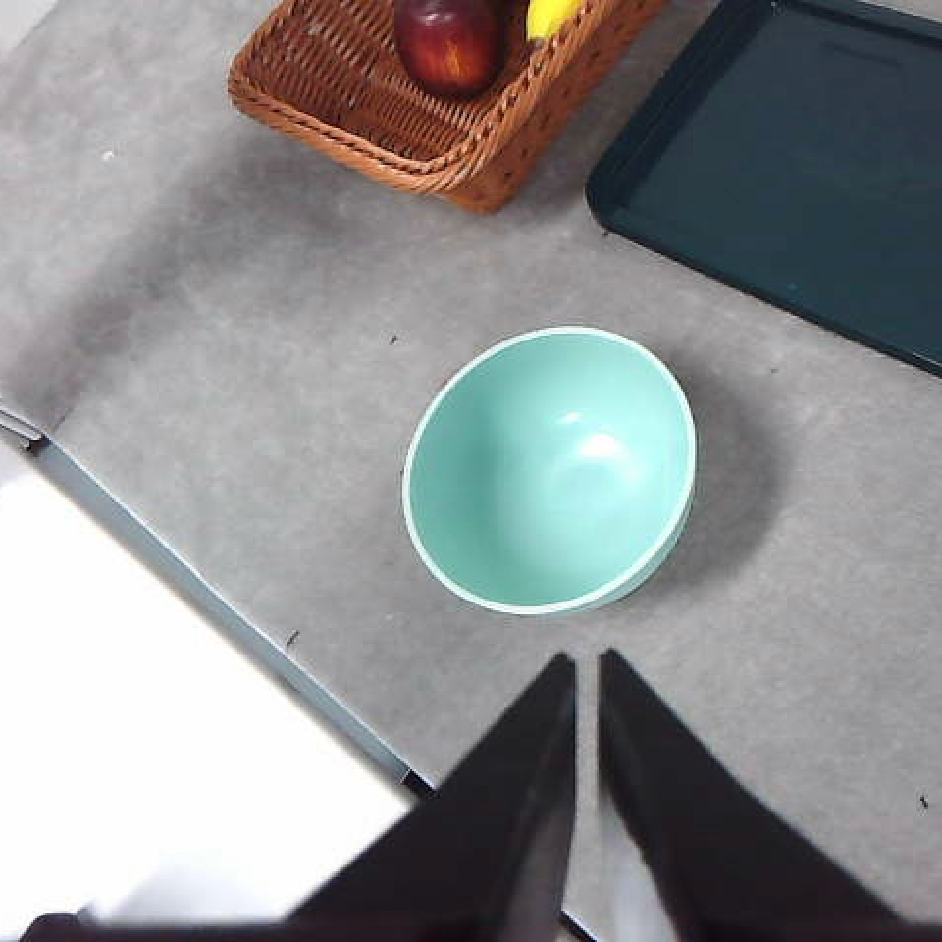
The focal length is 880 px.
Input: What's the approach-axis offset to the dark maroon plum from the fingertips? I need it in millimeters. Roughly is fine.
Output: 413
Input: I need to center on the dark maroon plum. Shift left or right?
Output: left
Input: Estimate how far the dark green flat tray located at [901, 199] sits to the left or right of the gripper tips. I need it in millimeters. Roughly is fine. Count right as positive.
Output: +142
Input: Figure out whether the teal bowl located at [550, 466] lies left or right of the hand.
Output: left
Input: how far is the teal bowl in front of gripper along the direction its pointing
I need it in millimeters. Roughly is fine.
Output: 271
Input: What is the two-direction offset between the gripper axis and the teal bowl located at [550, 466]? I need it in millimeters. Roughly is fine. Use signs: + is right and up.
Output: (-15, -72)
